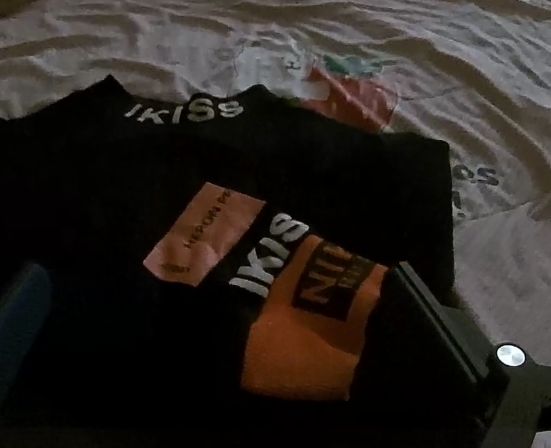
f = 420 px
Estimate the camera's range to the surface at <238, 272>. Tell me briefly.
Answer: Roughly 20.9 cm from the viewpoint.
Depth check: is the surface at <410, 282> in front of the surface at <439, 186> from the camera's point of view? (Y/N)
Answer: Y.
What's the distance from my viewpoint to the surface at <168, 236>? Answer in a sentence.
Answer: The camera is 22.7 cm from the surface at <168, 236>.
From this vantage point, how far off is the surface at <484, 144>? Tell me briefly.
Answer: 27.8 cm, roughly.
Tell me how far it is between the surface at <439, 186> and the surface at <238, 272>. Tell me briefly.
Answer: About 13.0 cm.
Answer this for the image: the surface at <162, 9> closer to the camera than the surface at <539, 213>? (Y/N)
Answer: N.
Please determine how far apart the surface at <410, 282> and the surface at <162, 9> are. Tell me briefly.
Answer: About 44.7 cm.
